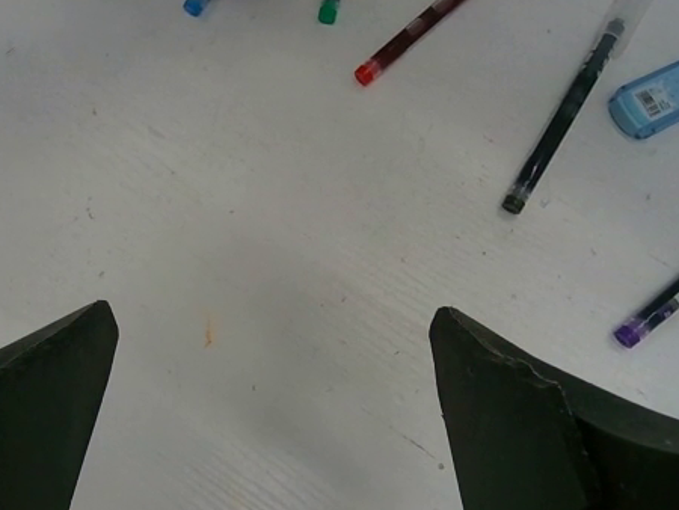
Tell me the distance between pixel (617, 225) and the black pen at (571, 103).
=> Approximately 6.2 centimeters
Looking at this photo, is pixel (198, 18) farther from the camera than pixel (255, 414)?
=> Yes
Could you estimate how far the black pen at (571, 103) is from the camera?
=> Approximately 29.1 centimeters
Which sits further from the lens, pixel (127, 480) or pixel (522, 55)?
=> Pixel (522, 55)
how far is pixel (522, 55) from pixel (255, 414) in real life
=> Approximately 22.2 centimeters
